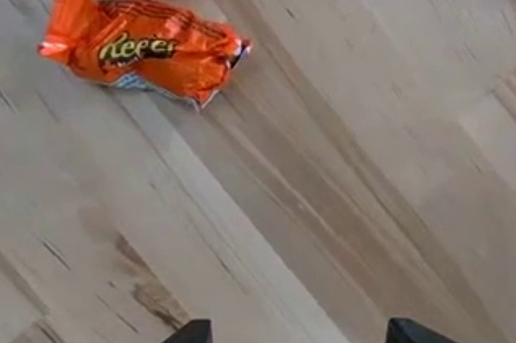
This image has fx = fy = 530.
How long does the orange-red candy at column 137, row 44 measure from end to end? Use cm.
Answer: Approximately 7.0 cm.
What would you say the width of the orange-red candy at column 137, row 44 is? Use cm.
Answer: Approximately 3.3 cm.
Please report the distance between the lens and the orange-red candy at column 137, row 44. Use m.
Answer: Approximately 0.191 m.
